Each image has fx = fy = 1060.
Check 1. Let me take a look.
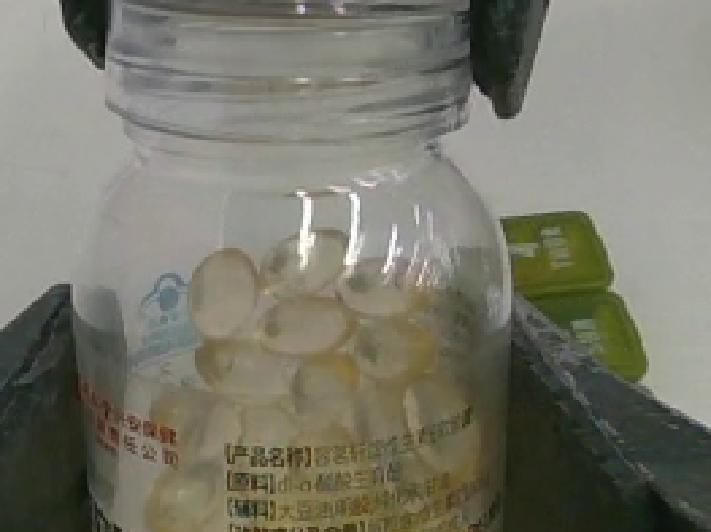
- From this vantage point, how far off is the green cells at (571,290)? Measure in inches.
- The green cells at (571,290) have a depth from the camera of 12.0 in.
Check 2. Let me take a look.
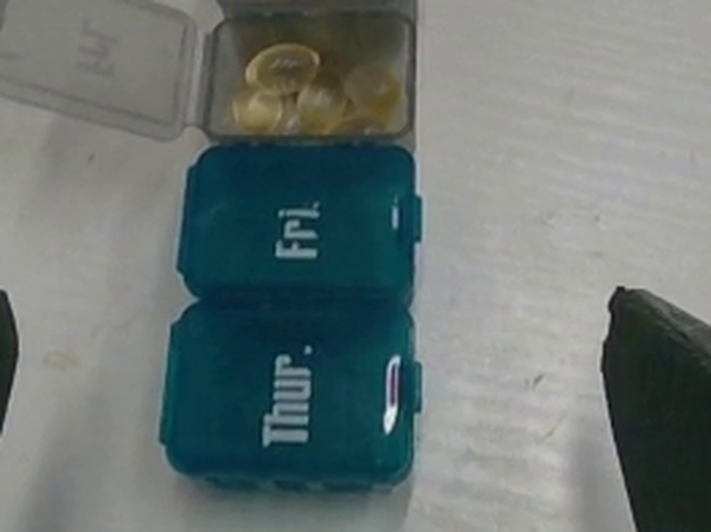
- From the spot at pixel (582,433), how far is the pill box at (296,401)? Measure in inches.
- A straight line from the spot at pixel (582,433) to the pill box at (296,401) would be 2.0 in long.
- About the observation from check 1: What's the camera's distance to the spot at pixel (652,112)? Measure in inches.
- Seen from the camera, the spot at pixel (652,112) lies at a depth of 15.1 in.
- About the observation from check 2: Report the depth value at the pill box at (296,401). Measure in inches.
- By my estimate, the pill box at (296,401) is 6.5 in from the camera.
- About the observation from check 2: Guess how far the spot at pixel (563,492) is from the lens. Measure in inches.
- Relative to the camera, the spot at pixel (563,492) sits at a depth of 7.1 in.
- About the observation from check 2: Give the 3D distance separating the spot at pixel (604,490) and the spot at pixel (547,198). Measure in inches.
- Straight-line distance, the spot at pixel (604,490) to the spot at pixel (547,198): 2.1 in.
